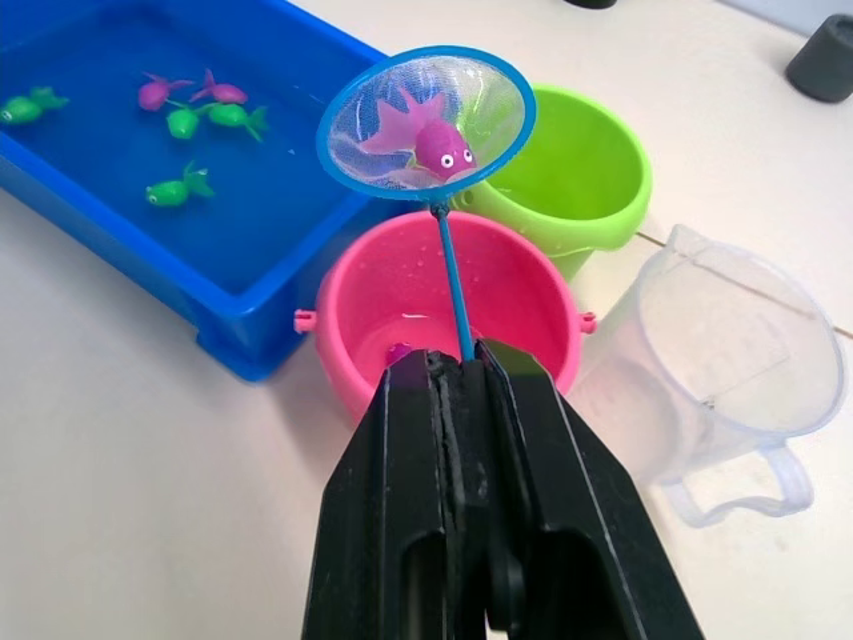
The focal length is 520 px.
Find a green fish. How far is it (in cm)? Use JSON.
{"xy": [167, 194], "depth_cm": 30.0}
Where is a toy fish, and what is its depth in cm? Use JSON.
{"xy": [416, 130], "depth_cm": 19.0}
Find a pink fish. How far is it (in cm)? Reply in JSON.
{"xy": [155, 92], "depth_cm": 33.4}
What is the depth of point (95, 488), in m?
0.234
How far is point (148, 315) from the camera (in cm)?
27.8
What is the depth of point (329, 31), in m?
0.318
